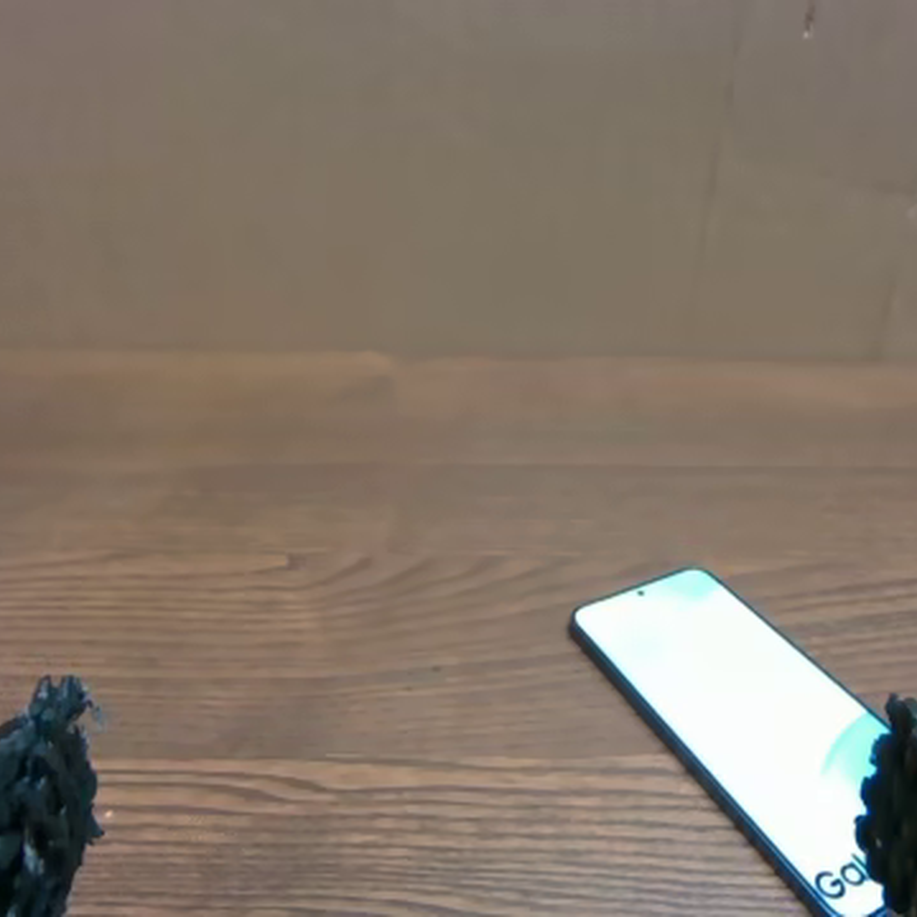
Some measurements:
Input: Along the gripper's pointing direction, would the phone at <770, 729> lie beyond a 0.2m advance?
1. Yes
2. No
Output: 2
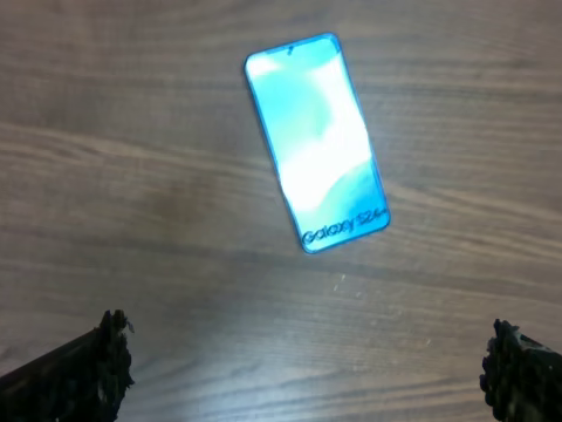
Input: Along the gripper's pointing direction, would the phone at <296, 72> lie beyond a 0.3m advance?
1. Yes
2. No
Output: 2
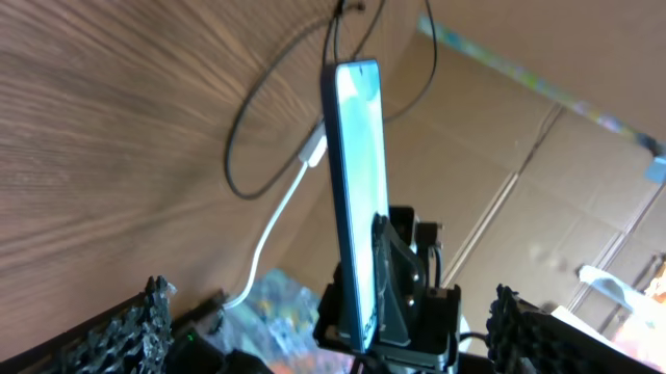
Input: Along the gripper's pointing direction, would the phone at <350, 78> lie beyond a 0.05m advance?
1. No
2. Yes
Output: 2
